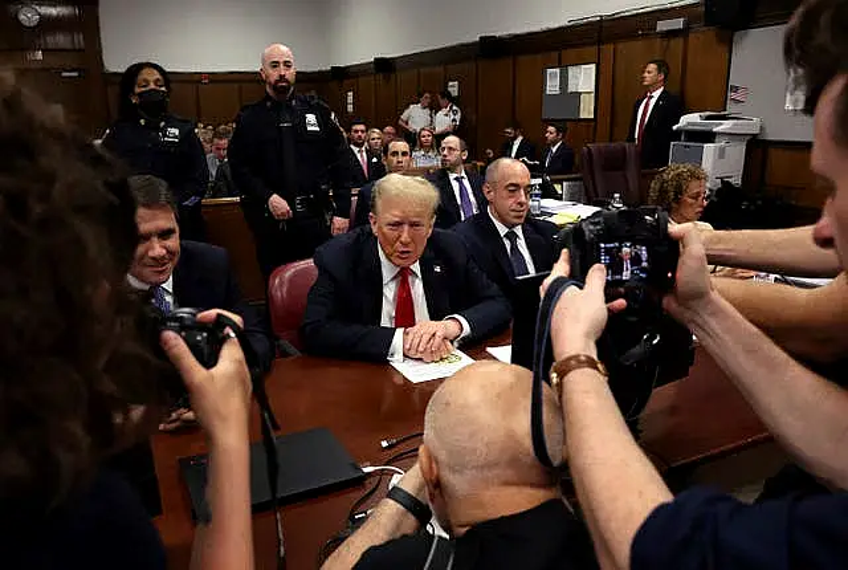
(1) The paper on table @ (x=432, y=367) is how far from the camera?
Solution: approximately 3022 millimetres
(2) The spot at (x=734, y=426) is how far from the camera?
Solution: approximately 2710 millimetres
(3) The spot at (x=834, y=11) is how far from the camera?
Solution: approximately 1704 millimetres
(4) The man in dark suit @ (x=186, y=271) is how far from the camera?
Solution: approximately 3268 millimetres
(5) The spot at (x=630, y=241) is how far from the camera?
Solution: approximately 2108 millimetres
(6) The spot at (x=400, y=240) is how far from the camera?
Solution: approximately 3379 millimetres
